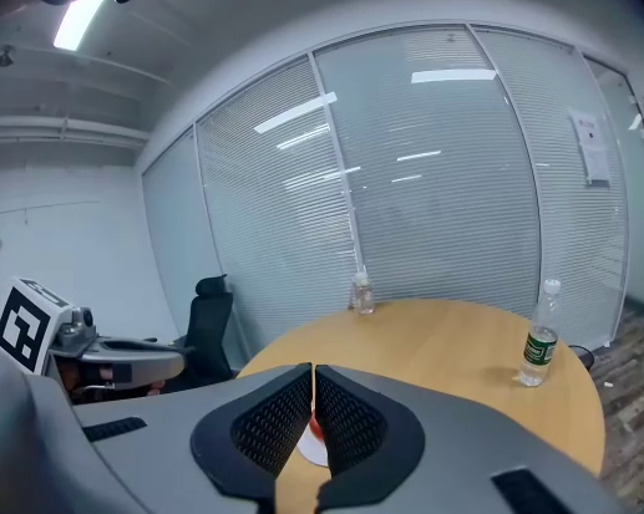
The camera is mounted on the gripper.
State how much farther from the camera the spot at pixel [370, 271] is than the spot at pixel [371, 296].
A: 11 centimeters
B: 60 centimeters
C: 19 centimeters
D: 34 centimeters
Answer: C
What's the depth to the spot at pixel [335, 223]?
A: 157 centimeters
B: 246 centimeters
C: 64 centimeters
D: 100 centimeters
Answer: D
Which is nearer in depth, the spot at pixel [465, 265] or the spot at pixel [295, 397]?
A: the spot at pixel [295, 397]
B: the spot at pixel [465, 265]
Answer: A
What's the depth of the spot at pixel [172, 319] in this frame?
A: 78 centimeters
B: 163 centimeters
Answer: B
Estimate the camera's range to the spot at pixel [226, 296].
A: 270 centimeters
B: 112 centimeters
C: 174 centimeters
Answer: B
